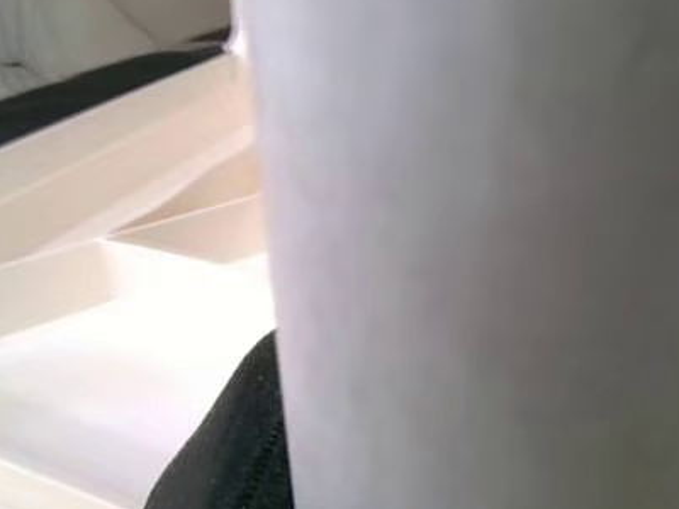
From the lens, the spot at <238, 428> is about 2.7in away.
The scene depth at the spot at <430, 263> is 1.9in.
Looking at the spot at <620, 155> and the spot at <162, 508>, the one further back is the spot at <162, 508>.
The z-distance from the camera to the spot at <671, 363> is 1.9in.
The Euclidean distance from the spot at <634, 48> to the spot at <493, 158> measures 0.4in.
The distance between the lens and the spot at <493, 158> is 1.7in.
The image puts the spot at <634, 48> at a depth of 1.6in.
